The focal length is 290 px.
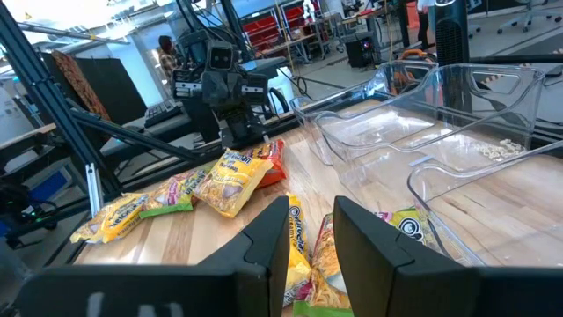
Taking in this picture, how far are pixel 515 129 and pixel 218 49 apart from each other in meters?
0.51

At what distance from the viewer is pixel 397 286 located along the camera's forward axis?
5.7cm

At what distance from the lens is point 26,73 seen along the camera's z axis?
2.020ft

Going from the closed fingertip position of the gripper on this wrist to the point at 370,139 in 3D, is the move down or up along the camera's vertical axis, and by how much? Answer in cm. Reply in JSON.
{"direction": "up", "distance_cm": 5.8}

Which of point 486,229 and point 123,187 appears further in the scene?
point 123,187

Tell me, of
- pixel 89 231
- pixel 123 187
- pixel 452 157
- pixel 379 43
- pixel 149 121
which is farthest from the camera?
pixel 379 43

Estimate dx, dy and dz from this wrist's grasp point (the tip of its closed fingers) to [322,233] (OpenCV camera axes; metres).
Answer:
(0.029, 0.061, 0.202)

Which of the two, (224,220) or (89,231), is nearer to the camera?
(224,220)

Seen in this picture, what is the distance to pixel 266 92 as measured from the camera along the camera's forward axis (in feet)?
2.02

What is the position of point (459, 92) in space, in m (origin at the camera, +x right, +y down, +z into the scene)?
(0.300, -0.119, 0.487)

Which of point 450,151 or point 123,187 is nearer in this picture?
point 450,151

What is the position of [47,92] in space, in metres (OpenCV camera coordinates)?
(-0.548, -0.155, 0.640)

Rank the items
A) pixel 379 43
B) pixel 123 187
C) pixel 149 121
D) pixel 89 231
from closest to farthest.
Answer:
pixel 89 231
pixel 123 187
pixel 149 121
pixel 379 43

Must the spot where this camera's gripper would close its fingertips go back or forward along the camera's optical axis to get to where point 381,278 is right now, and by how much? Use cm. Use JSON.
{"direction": "back", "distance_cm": 4.5}

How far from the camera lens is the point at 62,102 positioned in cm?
66.0

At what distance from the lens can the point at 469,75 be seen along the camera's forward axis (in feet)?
1.52

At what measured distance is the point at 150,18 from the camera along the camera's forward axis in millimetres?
4411

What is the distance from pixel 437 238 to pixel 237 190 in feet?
1.04

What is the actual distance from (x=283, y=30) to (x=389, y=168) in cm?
459.5

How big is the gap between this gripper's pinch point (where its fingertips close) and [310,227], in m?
0.27

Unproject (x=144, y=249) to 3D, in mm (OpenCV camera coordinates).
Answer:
(-228, 143, 452)

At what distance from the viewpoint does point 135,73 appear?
4.37 m

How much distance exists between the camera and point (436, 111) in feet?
1.75

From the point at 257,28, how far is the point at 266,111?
13.686ft

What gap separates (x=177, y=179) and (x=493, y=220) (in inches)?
23.03

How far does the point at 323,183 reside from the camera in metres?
0.46

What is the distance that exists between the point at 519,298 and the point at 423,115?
58.2 centimetres
